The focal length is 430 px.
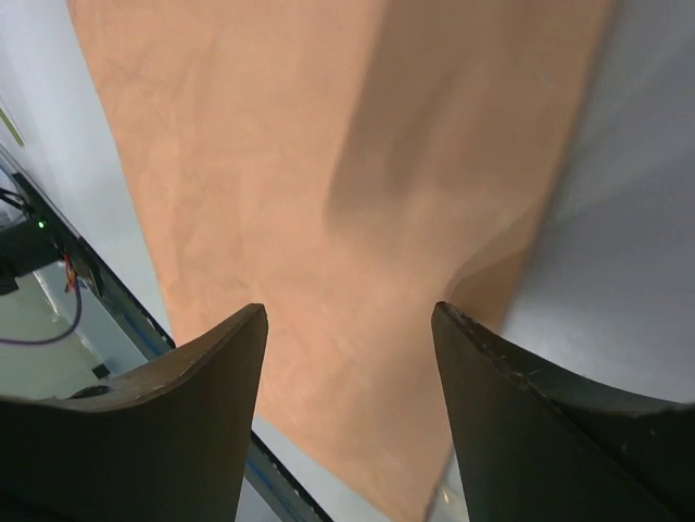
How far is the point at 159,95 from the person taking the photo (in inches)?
8.90

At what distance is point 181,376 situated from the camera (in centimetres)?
8.2

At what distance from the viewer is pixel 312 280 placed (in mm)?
217

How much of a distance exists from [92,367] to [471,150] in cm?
103.7

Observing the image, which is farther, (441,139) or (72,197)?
(72,197)

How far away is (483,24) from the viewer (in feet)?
0.366

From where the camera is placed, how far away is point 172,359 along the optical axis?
9.3cm

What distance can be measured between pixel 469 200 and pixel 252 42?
105 mm

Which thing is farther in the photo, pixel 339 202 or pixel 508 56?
pixel 339 202

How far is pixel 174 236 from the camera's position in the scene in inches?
11.97

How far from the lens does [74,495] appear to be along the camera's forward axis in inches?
2.01

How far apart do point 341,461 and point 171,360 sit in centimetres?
24.8

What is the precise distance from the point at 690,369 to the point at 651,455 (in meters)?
0.100

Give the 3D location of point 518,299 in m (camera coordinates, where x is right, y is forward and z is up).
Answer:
(0.059, 0.144, -0.015)

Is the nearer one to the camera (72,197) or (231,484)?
(231,484)

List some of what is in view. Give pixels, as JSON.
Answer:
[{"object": "purple cable", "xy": [77, 308]}]

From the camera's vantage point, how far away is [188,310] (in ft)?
1.182

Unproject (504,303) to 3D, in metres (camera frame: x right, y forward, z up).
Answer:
(0.056, 0.149, -0.017)
